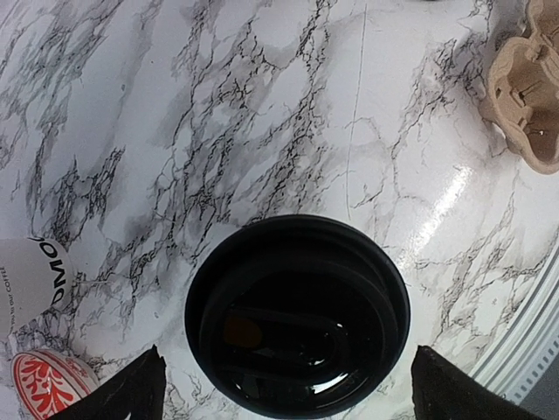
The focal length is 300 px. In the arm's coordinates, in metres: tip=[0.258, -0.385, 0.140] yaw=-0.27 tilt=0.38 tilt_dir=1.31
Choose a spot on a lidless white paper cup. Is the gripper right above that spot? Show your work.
Lidless white paper cup: pixel (36, 267)
Where the gripper would land: (287, 366)
Gap right in the image ≈ -0.202 m
Gap up in the image ≈ 0.011 m
Image right, in the arm's axes = (cos(yaw), sin(yaw)) = (cos(-0.27), sin(-0.27)) = (0.964, -0.267)
Image up, in the arm's axes = (-sin(yaw), cos(yaw)) = (0.267, 0.964)
Move = gap right · image right + gap up · image up = -0.202 · (0.964, -0.267) + 0.011 · (0.267, 0.964) = (-0.192, 0.065) m
Target = tip + move = (0.258, -0.385) + (-0.192, 0.065) = (0.066, -0.320) m
Length of the move = √((-0.192)² + 0.065²) = 0.203 m
Lined up (within 0.02 m)? 0.203 ≥ 0.02, so no
